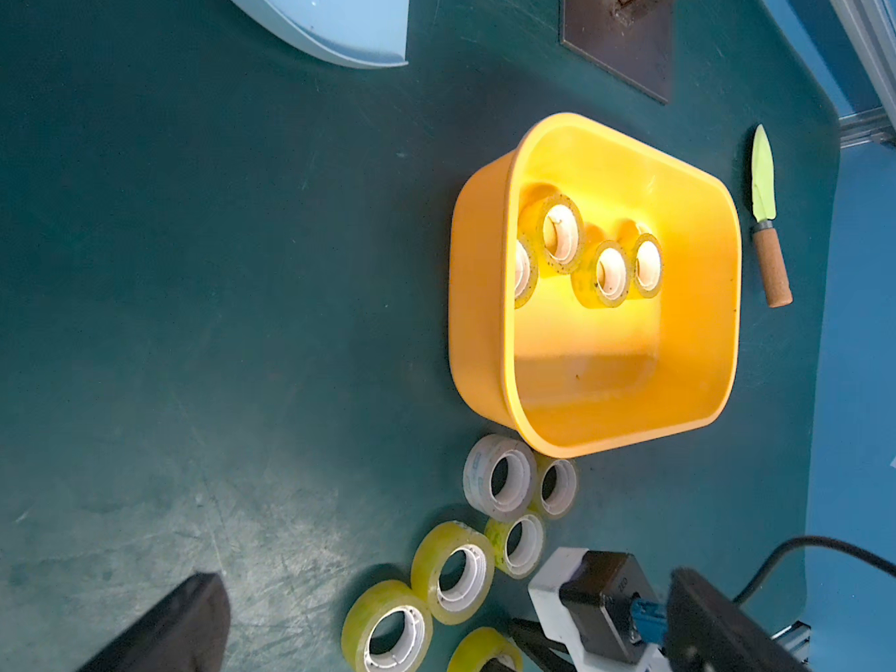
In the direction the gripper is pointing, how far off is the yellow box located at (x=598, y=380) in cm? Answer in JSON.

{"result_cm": 22.0}

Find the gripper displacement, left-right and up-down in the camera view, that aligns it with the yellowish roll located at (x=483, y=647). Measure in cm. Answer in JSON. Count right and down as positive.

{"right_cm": 2.2, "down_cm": 20.2}

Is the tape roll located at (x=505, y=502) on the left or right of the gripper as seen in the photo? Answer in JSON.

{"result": "right"}

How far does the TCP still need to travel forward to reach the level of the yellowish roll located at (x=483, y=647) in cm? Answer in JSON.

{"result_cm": 9.6}

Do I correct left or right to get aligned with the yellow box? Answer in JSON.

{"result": "right"}

